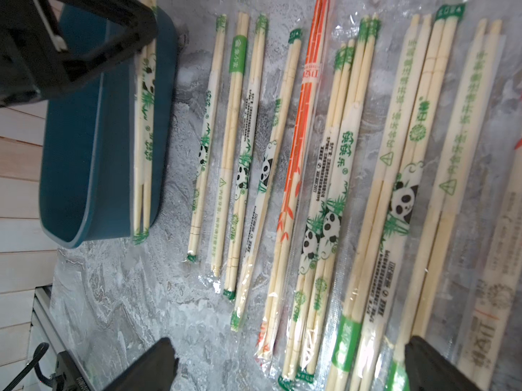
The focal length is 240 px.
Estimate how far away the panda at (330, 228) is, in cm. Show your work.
Real size ≈ 1.6 cm
Opposite edges: (329, 241), (333, 213)
Size in pixels = √((333 − 329)² + (241 − 213)²) = 28 px
Distance from the camera = focal length × real size / size in pixels = 240 × 1.6 / 28 = 13.7 cm
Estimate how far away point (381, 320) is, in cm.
12.7
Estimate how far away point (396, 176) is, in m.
0.127
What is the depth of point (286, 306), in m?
0.165
